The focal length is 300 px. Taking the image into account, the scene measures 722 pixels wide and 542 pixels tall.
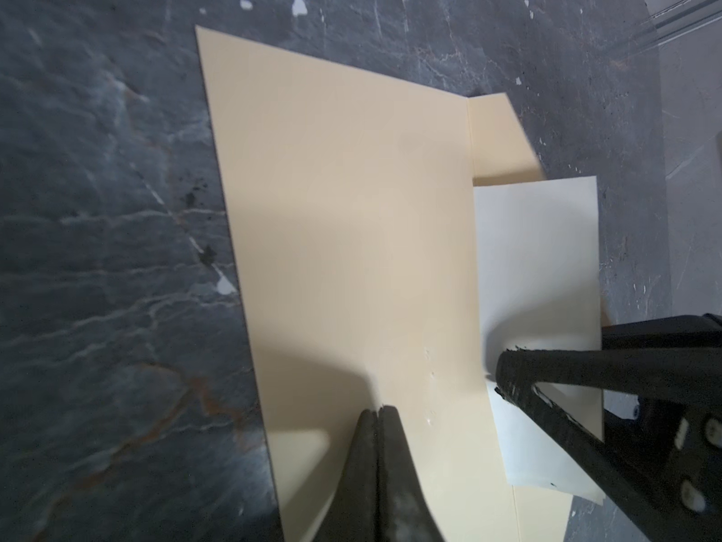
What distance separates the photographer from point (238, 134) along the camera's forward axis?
77 millimetres

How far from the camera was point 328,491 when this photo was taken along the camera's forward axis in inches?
3.61

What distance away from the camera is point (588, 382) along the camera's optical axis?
10.5 cm

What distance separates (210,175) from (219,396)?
0.050m

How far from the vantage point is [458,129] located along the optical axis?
0.127 m

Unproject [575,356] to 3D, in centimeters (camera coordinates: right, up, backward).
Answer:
(7.9, -2.9, -10.8)

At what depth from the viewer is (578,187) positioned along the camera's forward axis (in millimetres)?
122

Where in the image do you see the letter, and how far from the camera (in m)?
[537, 262], 0.129 m

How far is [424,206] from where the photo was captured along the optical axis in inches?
4.49

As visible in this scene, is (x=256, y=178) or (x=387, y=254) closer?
(x=256, y=178)

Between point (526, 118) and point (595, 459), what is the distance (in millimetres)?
160

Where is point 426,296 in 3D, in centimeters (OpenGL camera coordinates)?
(2.5, -0.9, -11.5)

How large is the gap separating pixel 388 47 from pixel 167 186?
8.8cm

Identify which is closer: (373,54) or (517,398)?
(373,54)

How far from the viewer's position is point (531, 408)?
12.0 centimetres

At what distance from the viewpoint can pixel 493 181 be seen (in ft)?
0.453

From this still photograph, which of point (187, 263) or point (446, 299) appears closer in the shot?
point (187, 263)

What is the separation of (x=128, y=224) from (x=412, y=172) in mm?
86
